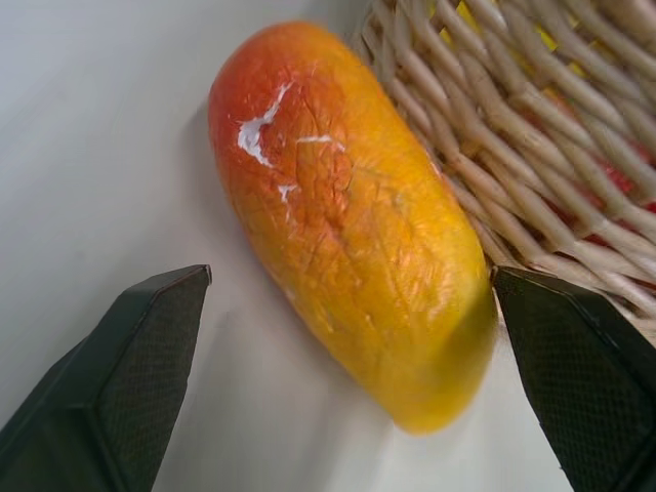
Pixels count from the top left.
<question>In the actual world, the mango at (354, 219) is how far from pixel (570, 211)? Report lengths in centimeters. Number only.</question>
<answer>5.3</answer>
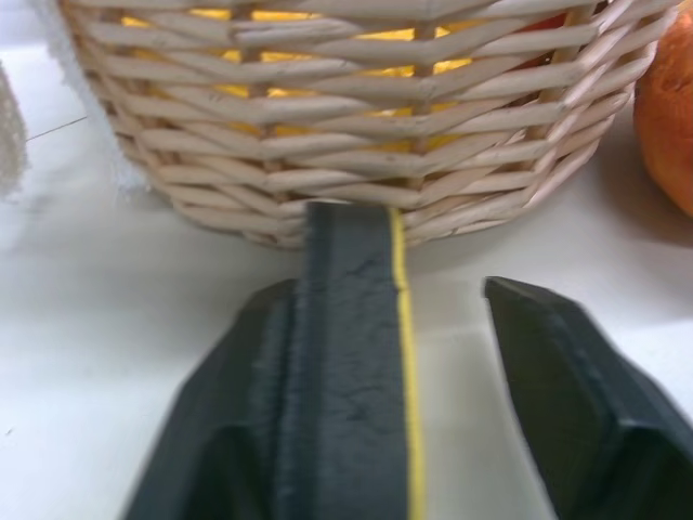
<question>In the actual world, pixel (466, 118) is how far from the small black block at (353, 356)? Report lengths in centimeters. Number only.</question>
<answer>5.6</answer>
